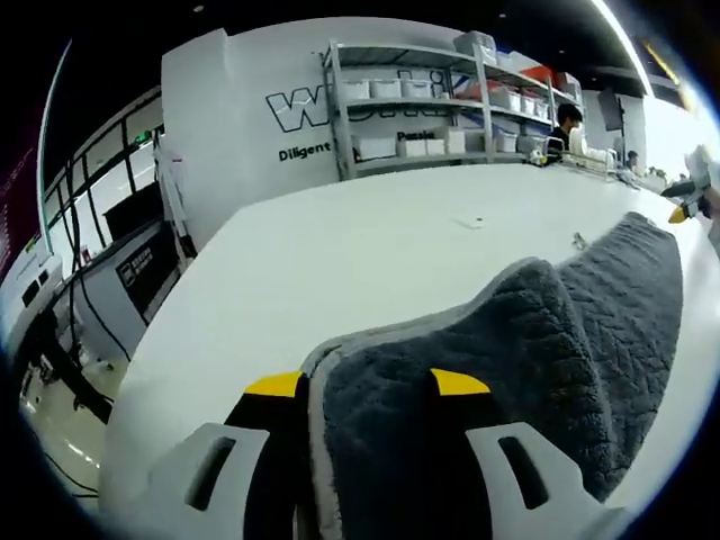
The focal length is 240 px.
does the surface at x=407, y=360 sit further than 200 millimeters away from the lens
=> No
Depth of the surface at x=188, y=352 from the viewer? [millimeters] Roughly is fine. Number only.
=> 169
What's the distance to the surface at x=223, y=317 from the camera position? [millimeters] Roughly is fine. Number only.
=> 211
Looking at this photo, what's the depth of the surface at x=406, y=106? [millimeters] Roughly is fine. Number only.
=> 2168
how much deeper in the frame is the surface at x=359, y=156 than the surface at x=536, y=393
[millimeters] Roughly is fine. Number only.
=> 1986
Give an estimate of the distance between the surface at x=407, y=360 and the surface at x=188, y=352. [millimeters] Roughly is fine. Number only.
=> 197
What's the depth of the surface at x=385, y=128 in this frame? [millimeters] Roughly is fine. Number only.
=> 2289
